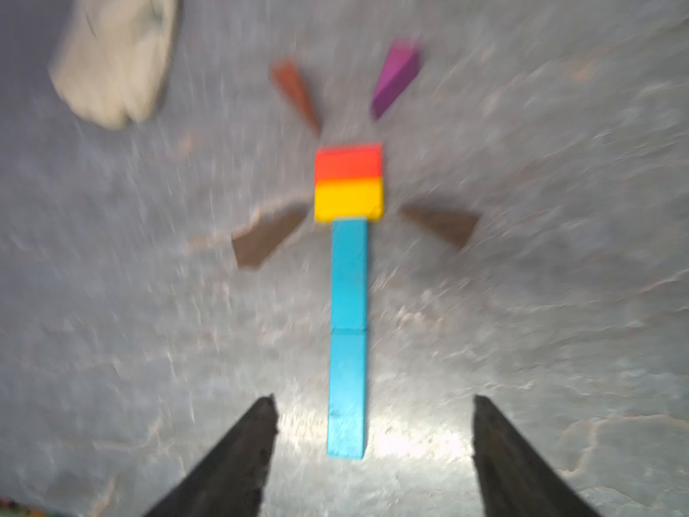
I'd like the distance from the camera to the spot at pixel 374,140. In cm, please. The spot at pixel 374,140 sits about 27.3 centimetres away.
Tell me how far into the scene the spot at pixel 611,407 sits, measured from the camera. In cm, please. It's 20.4 centimetres away.
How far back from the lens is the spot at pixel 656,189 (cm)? The spot at pixel 656,189 sits about 21.4 centimetres away.
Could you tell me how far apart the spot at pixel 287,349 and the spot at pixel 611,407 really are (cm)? Estimated: 26.0 centimetres.
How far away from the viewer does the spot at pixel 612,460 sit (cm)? Looks like 20.0 centimetres.
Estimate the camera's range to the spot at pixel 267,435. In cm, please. That's 9.2 centimetres.
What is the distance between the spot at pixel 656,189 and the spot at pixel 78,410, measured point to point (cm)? approx 55.5 centimetres
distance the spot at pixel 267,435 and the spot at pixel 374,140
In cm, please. It's about 24.5 centimetres.
